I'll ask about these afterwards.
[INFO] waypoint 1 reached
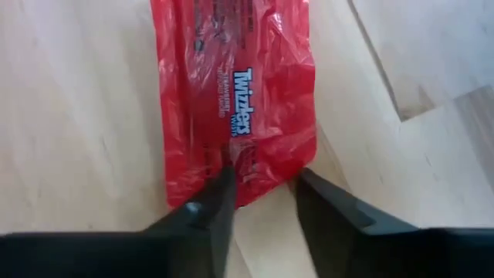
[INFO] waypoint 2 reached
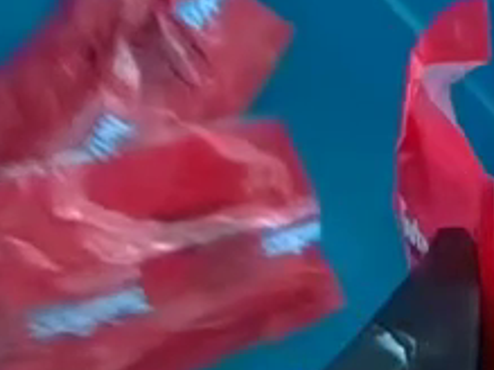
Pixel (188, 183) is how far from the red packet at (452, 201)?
9.9 centimetres.

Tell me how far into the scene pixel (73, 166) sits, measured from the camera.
18.7 centimetres.

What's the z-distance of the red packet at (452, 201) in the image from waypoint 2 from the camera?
10.7 centimetres.

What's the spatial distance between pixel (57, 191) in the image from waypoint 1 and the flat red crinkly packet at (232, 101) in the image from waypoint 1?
7.3 centimetres.

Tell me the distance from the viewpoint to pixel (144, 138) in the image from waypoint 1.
9.3 centimetres.

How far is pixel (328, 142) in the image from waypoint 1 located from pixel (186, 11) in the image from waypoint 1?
6.9 centimetres.

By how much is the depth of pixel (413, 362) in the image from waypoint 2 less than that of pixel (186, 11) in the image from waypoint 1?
2.0 centimetres.

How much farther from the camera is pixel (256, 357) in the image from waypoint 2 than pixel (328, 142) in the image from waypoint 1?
11.2 centimetres.

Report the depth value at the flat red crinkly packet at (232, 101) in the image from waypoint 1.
8.6 centimetres.

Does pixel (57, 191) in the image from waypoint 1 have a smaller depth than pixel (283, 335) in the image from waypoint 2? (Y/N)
Y.

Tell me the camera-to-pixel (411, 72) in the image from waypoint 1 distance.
9.6 centimetres.

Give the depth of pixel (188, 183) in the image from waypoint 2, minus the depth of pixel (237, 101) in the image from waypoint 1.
10.9 centimetres.

